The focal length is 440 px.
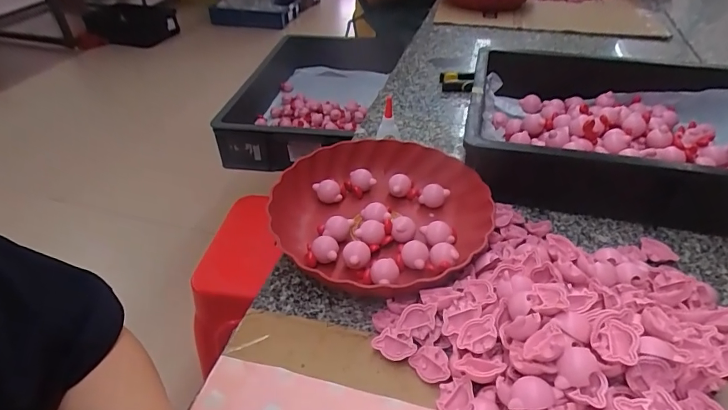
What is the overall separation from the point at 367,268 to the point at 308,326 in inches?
3.27

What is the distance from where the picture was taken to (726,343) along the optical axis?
359 mm

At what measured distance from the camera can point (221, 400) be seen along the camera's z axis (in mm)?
354

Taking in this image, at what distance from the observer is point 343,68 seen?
4.265 ft

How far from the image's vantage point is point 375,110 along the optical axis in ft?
2.336

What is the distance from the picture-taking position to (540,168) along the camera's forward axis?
505 millimetres

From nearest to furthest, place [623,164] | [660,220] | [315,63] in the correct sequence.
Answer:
[623,164] < [660,220] < [315,63]

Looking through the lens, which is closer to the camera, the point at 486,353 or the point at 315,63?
the point at 486,353

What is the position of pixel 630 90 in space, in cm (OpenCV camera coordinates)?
(40.2, -17.3, 66.5)

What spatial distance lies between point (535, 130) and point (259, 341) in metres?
0.447

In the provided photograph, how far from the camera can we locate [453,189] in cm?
53.9

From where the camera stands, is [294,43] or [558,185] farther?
[294,43]

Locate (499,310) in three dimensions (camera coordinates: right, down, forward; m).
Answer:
(0.111, 0.087, 0.363)

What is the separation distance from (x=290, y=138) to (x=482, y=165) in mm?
502

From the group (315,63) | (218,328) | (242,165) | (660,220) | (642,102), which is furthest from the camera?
(315,63)

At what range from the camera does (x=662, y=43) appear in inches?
36.62

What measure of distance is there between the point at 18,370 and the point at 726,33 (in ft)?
4.211

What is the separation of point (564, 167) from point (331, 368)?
1.092ft

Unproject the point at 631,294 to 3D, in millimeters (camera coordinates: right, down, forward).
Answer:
(231, 77, 381)

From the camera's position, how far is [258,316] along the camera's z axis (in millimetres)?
414

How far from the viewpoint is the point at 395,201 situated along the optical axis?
21.85 inches

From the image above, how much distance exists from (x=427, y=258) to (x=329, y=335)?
0.415 feet

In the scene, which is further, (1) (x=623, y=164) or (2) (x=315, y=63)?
(2) (x=315, y=63)
